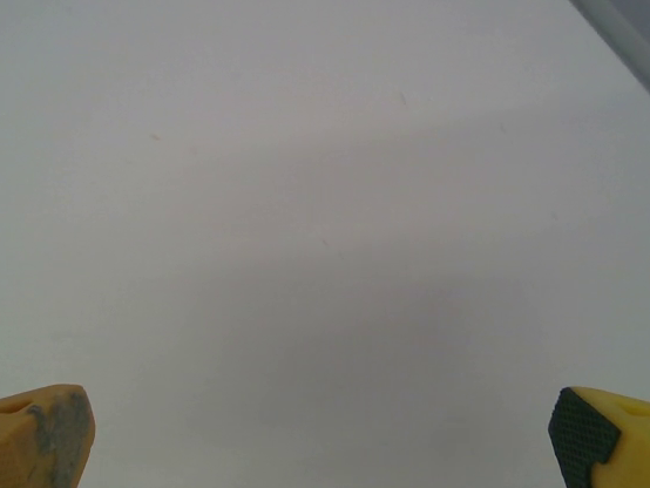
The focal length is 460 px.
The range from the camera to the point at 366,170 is 26.3 centimetres.
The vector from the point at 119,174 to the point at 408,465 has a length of 21.7 centimetres.
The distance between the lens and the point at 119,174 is 26.5 centimetres.
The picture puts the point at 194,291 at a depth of 22.4 centimetres.
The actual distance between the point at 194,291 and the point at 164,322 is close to 2.0 centimetres.
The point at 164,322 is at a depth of 21.5 centimetres.
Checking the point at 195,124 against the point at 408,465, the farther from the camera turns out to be the point at 195,124.
